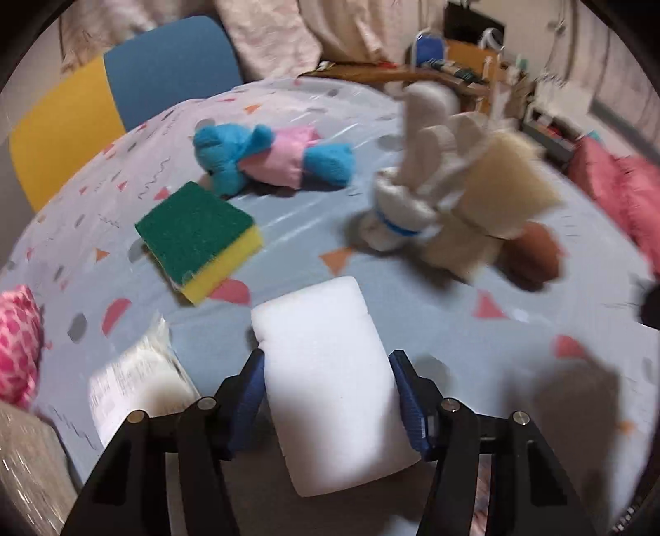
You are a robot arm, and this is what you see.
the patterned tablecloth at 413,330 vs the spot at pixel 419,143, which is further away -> The patterned tablecloth at 413,330.
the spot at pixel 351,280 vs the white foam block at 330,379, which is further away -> The spot at pixel 351,280.
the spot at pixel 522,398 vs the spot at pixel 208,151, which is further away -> The spot at pixel 208,151.
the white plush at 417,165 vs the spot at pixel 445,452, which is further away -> The white plush at 417,165.
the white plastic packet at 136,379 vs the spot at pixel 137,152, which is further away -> The spot at pixel 137,152.
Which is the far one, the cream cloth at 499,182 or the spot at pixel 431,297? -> The spot at pixel 431,297.
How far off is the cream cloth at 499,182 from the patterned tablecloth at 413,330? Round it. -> 4 inches.
